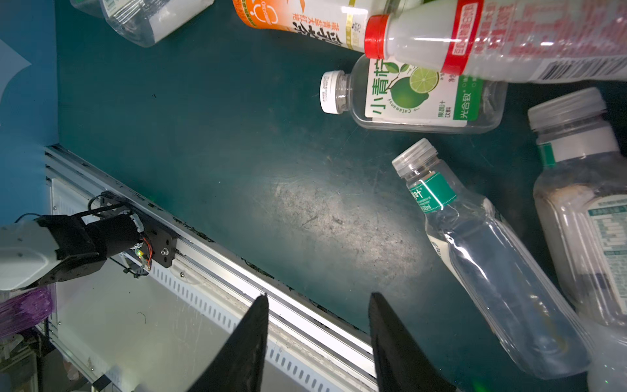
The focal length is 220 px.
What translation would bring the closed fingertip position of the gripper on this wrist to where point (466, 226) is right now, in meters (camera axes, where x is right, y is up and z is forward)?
(0.133, 0.013, 0.098)

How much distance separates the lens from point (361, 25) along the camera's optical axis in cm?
19.4

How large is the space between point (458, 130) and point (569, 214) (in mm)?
98

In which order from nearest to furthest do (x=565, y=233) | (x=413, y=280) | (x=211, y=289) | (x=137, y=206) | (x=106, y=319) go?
(x=565, y=233), (x=413, y=280), (x=211, y=289), (x=137, y=206), (x=106, y=319)

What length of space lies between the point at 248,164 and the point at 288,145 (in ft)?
0.235

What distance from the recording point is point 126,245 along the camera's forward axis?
384 mm

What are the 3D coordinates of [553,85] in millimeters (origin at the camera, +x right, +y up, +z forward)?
(212, 79, 195)

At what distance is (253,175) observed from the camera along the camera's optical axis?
321mm

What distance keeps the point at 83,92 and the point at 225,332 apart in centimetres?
51.1

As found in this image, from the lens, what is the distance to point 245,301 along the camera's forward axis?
1.197 feet

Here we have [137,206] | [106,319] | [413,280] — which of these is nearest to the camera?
[413,280]

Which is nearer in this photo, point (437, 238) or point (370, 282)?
point (437, 238)

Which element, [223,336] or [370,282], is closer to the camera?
[370,282]

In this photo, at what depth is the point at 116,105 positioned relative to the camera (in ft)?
1.324

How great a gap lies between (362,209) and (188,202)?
0.968ft

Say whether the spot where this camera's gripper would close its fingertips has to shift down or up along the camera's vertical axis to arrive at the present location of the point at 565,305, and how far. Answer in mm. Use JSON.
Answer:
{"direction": "down", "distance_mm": 42}

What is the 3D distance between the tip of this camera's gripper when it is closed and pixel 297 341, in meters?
0.305

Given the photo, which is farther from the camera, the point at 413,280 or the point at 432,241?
the point at 413,280

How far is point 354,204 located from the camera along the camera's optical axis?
27.5 cm

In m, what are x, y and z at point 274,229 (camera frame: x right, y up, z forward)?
(-0.060, -0.067, 0.323)

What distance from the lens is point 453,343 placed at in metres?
0.261

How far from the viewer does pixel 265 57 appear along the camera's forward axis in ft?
0.939

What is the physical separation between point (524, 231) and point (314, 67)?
278 mm

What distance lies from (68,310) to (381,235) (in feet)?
2.792

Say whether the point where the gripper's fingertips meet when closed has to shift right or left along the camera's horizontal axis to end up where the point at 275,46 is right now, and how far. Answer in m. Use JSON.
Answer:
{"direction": "left", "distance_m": 0.050}

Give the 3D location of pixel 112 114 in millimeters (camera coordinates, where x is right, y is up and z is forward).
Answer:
(-379, 116, 410)

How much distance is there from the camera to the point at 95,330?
1.828 ft
